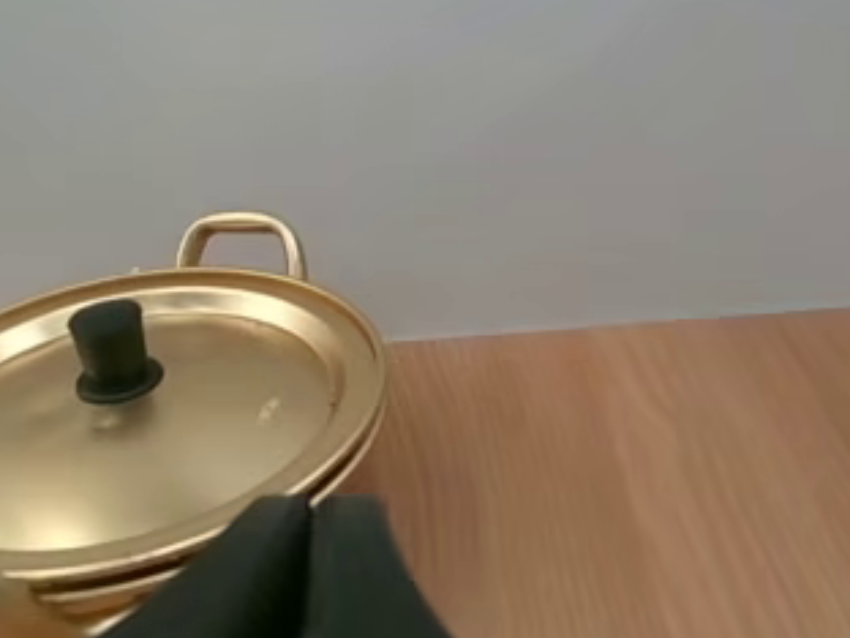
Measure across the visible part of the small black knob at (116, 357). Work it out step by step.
True size ≈ 3.1 cm
Edge pixels: (109, 302), (122, 402)
Size in the image = √((122 − 109)² + (402 − 302)²) = 101 px
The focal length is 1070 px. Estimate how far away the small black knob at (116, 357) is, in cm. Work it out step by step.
Depth = focal length × true size / size in the image = 1070 × 3.1 / 101 = 32.8 cm
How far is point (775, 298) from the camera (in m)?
0.491
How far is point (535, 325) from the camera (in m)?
0.497
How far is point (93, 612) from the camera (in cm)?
27.4
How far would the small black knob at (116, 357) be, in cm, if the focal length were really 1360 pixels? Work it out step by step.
Depth = focal length × true size / size in the image = 1360 × 3.1 / 101 = 41.7 cm
